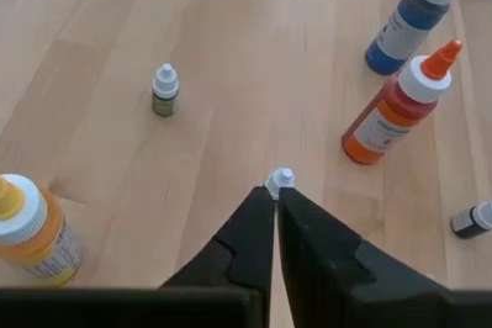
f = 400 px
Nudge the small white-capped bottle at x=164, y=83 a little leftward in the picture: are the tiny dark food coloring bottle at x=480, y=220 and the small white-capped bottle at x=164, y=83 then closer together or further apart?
further apart
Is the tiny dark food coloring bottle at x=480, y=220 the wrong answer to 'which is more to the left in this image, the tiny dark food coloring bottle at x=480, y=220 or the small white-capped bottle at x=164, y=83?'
yes
